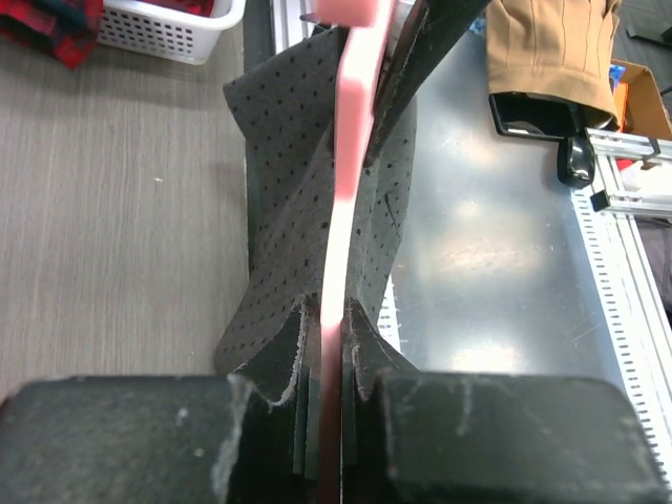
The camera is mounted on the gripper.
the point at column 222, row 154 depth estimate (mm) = 487
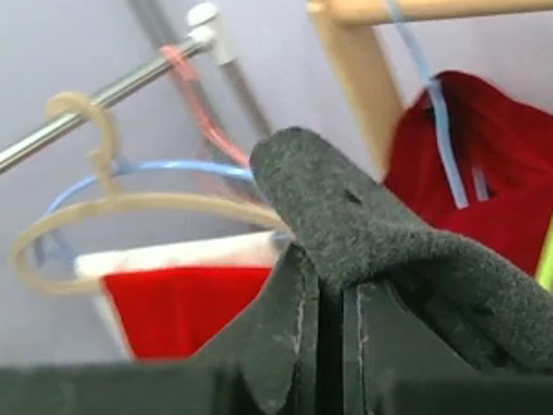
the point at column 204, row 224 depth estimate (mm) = 1053
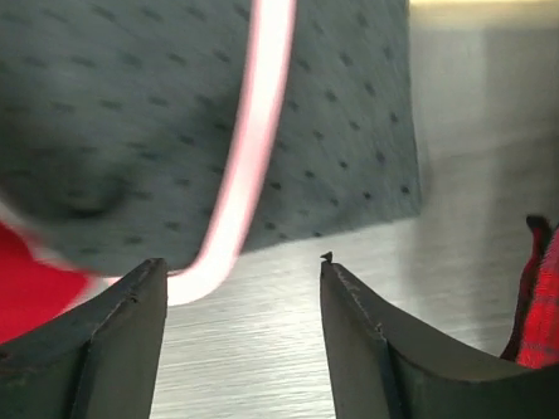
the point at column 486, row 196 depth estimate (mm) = 286
